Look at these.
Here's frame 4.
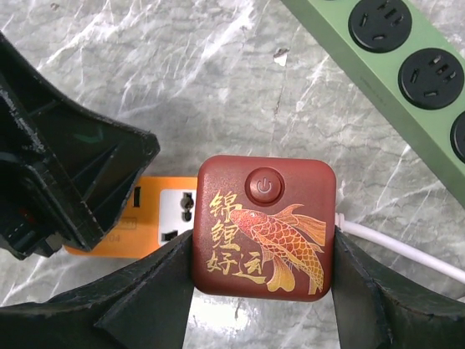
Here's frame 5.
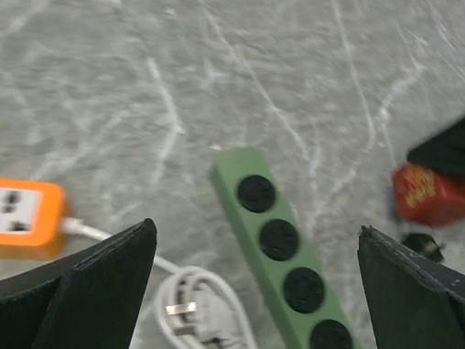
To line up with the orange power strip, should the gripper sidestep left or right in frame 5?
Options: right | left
left
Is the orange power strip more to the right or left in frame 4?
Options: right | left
left
